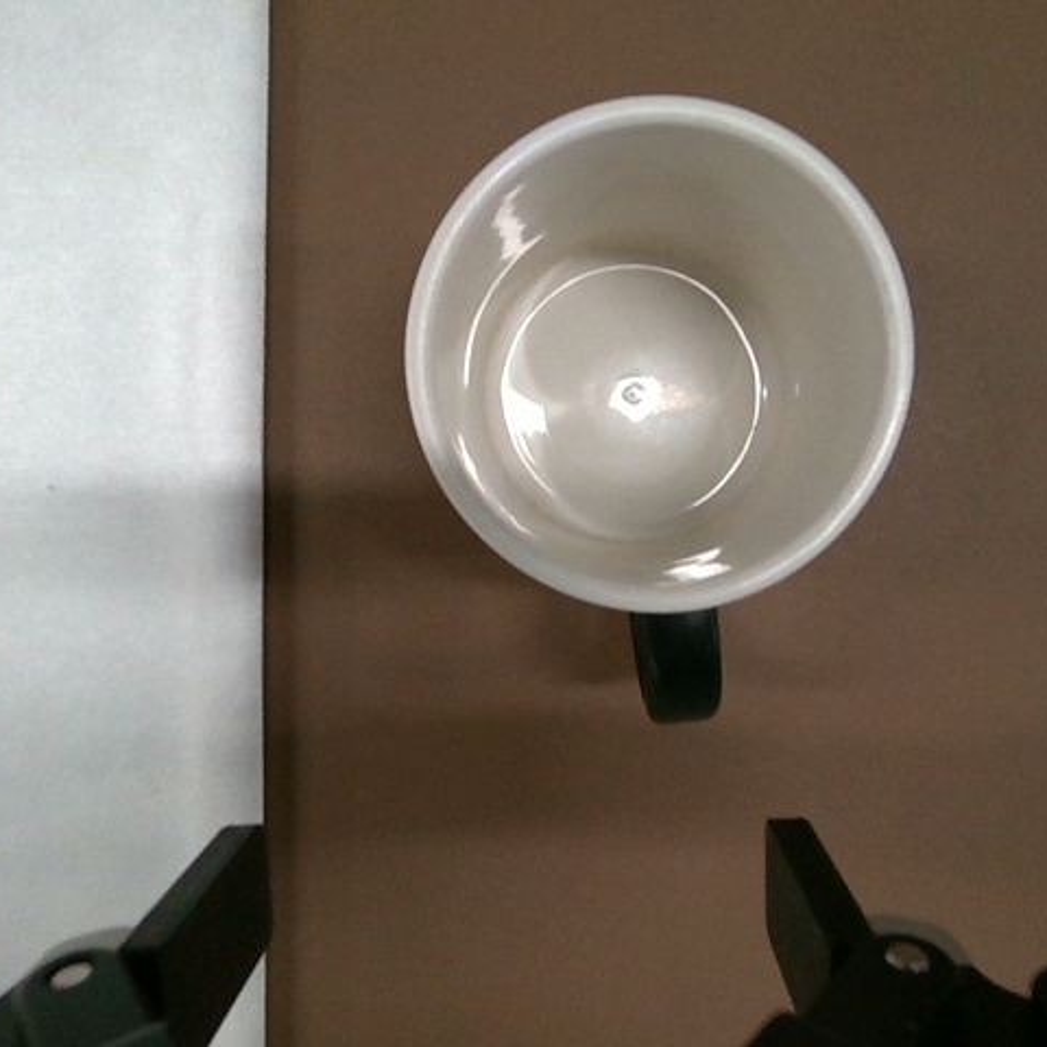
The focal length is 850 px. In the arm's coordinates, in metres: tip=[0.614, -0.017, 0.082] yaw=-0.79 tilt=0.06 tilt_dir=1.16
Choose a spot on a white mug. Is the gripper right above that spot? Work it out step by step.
White mug: pixel (659, 337)
Going straight down, the gripper lands at: (542, 708)
Gap right in the picture ~ 0.035 m
Gap up in the picture ~ 0.108 m
Picture right, in the arm's axes = (cos(yaw), sin(yaw)) = (cos(-0.79), sin(-0.79)) = (0.704, -0.710)
Picture up, in the arm's axes = (-sin(yaw), cos(yaw)) = (0.710, 0.704)
Move = gap right * picture right + gap up * picture up = 0.035 * (0.704, -0.710) + 0.108 * (0.710, 0.704) = (0.101, 0.051) m
Goal = tip + move = (0.614, -0.017) + (0.101, 0.051) = (0.715, 0.034) m
Length of the move = sqrt(0.101**2 + 0.051**2) = 0.113 m
Lined up (within 0.02 m)? 0.113 >= 0.02, so no
